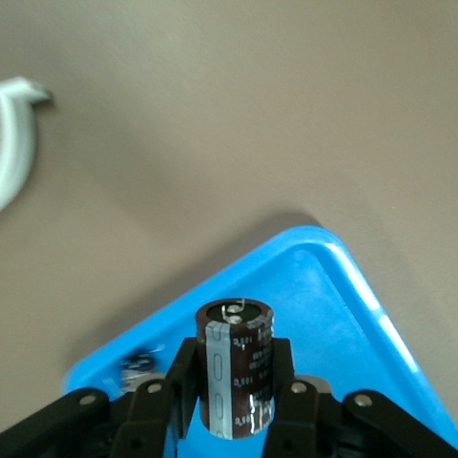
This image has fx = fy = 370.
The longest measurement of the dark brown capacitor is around 50 mm.
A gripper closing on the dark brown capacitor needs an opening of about 27 mm.
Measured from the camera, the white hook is 269 mm away.
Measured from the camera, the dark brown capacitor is 128 mm away.
